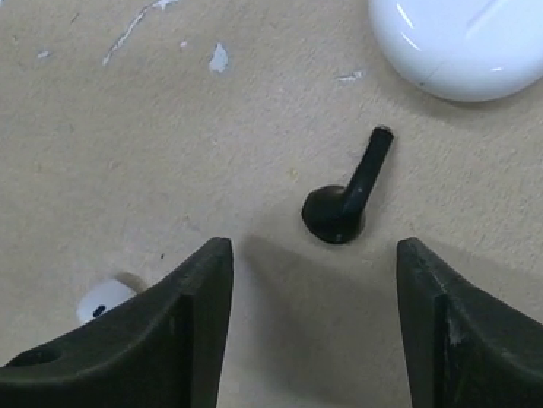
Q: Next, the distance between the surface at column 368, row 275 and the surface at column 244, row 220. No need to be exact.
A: 4 cm
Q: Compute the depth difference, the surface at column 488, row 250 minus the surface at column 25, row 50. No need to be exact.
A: -3 cm
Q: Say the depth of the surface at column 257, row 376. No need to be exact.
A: 16 cm
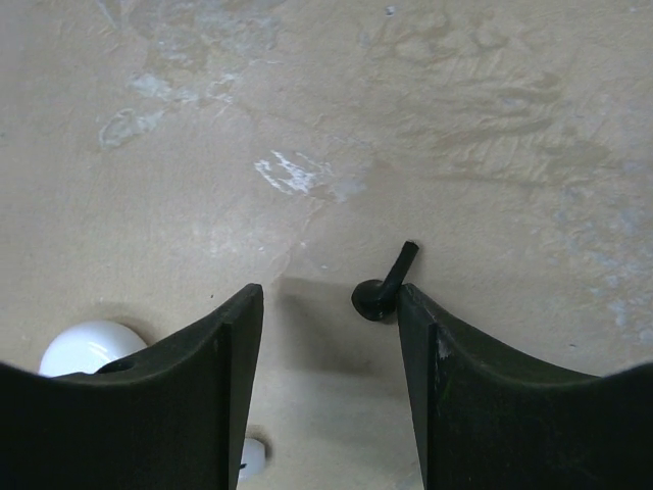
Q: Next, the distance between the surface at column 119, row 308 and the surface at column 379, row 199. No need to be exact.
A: 12 cm
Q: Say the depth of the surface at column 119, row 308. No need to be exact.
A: 18 cm
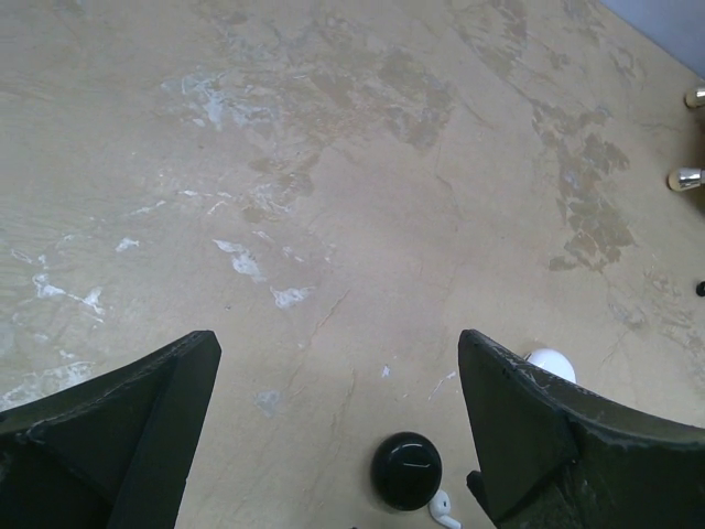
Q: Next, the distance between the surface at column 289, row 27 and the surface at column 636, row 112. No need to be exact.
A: 38 cm
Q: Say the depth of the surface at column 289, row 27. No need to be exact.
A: 34 cm
